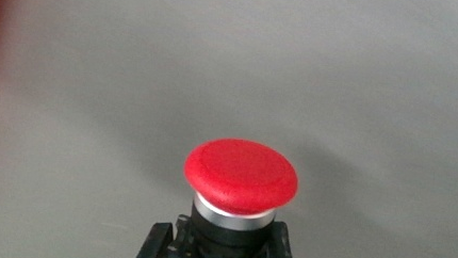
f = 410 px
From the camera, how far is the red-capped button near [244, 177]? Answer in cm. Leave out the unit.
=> 13.4
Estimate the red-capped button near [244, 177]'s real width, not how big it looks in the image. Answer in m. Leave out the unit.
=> 0.037
